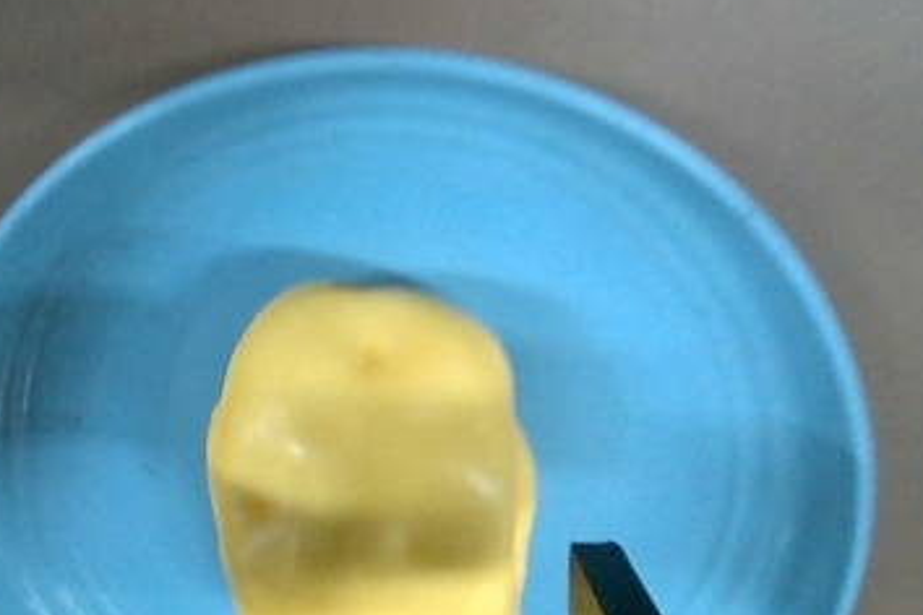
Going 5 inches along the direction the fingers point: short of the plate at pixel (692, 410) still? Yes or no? no
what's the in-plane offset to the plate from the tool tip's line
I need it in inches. Shift 3.3 inches right and 0.5 inches up.
